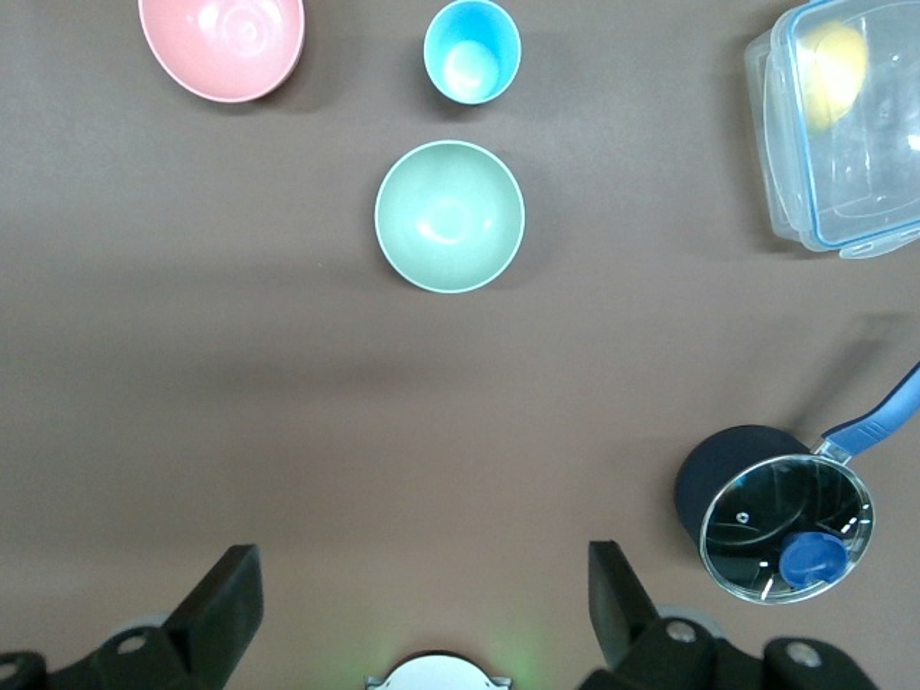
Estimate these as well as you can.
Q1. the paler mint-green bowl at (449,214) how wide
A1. Approx. 14 cm

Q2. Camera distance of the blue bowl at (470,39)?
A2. Approx. 50 cm

